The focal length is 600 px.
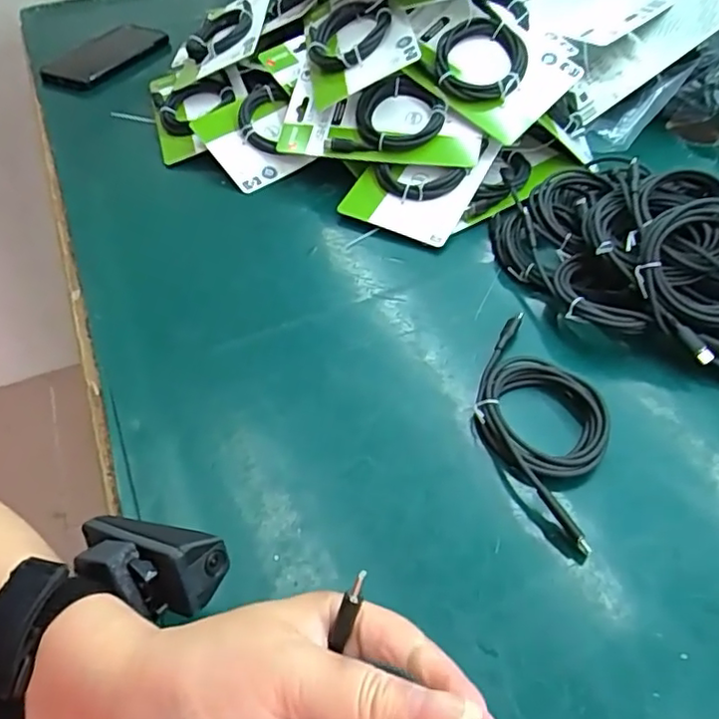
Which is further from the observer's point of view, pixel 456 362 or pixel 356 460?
pixel 456 362

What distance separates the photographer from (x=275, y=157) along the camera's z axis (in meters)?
0.561

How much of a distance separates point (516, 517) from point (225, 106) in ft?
1.589

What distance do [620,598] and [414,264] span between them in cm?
27.8

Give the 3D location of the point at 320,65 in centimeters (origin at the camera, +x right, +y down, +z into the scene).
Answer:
(-3.7, -27.4, 55.9)

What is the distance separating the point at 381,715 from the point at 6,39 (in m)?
1.093

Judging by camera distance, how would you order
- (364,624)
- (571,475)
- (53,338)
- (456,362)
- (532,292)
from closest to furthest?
1. (364,624)
2. (571,475)
3. (456,362)
4. (532,292)
5. (53,338)

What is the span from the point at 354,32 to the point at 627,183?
304 millimetres

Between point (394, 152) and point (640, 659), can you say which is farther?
point (394, 152)

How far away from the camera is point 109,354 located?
0.422 metres

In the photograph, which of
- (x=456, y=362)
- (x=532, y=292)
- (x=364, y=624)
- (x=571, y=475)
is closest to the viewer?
(x=364, y=624)

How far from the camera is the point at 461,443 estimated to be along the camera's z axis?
0.367 m

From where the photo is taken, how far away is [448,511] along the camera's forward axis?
0.336m

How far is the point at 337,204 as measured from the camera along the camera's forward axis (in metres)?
0.524

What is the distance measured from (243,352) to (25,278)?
971mm

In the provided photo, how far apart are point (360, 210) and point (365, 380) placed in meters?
0.181

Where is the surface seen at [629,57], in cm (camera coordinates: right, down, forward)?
(29.1, -32.5, 64.6)

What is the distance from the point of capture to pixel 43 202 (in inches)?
42.38

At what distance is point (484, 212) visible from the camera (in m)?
0.515

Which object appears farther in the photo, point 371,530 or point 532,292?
point 532,292

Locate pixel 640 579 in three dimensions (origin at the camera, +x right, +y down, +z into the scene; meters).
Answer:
(0.147, 0.115, 0.313)

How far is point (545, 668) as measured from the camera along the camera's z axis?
28.1cm

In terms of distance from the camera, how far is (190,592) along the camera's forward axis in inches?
9.95
